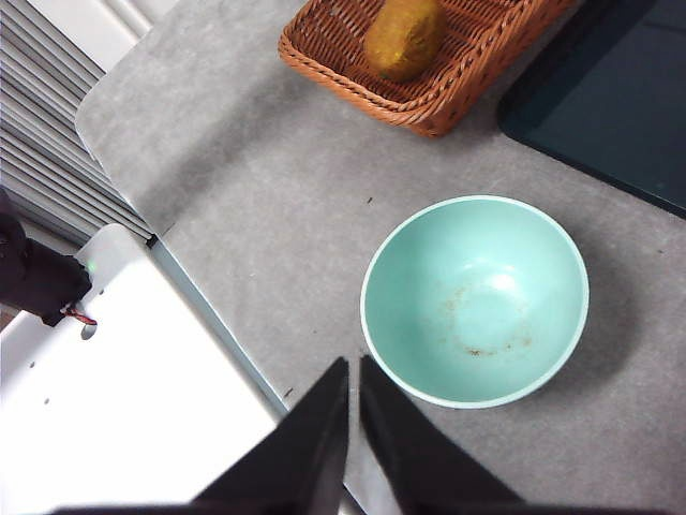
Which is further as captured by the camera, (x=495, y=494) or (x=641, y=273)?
(x=641, y=273)

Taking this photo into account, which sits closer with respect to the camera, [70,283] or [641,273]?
[641,273]

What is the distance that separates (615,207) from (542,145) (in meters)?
0.064

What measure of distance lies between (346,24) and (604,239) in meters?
0.292

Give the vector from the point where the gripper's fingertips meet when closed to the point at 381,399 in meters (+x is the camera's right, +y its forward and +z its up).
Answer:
(0.005, -0.027, 0.001)

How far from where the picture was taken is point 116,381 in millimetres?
400

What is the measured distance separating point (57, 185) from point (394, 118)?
4.583ft

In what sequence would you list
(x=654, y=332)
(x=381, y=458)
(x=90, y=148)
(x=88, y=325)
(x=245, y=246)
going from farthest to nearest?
1. (x=90, y=148)
2. (x=88, y=325)
3. (x=245, y=246)
4. (x=654, y=332)
5. (x=381, y=458)

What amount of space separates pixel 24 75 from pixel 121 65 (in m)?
0.799

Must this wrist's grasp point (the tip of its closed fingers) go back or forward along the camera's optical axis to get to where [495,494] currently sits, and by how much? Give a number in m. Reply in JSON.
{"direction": "back", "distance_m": 0.056}

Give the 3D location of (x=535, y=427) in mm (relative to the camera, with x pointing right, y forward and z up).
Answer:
(100, 264, -93)

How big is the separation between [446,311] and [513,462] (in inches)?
3.77

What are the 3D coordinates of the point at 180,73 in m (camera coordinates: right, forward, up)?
(-0.203, 0.577, 0.217)

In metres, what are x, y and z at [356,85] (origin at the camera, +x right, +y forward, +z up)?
(0.003, 0.348, 0.123)

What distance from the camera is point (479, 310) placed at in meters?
0.306

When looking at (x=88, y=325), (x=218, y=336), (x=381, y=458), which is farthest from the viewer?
(x=88, y=325)

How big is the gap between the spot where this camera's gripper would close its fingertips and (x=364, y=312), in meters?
0.154

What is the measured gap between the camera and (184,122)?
0.528 metres

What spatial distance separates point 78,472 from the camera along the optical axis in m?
0.375

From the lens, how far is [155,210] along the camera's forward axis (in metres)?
0.482

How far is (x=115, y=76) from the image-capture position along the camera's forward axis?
63.8 centimetres

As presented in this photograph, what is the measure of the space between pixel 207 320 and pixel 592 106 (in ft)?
1.082

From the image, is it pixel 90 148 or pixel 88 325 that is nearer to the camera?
pixel 88 325

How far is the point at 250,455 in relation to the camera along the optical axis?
0.257ft

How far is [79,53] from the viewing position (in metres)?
1.266

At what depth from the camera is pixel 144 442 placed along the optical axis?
36.2cm

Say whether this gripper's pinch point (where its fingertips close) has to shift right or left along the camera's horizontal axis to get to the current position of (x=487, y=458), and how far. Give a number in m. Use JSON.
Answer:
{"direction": "right", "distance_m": 0.074}
